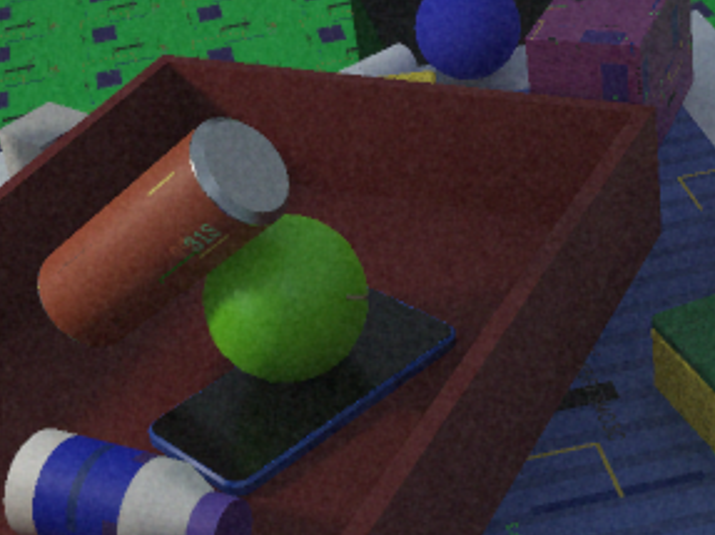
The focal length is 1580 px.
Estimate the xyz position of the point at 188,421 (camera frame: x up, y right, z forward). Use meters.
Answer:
(-0.071, -0.078, 0.735)

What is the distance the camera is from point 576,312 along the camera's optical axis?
2.397ft

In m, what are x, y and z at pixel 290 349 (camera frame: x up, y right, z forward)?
(-0.036, -0.030, 0.708)

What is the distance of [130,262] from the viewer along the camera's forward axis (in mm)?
698

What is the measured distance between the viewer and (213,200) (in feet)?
2.165

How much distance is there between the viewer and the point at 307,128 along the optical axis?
0.896 m

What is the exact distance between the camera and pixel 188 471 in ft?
2.144

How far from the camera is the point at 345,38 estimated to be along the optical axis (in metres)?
2.845

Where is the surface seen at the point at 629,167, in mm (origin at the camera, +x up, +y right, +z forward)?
(48, 132, 769)

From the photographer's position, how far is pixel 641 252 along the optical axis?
807 millimetres

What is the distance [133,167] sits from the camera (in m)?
0.904

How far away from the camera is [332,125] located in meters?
0.886
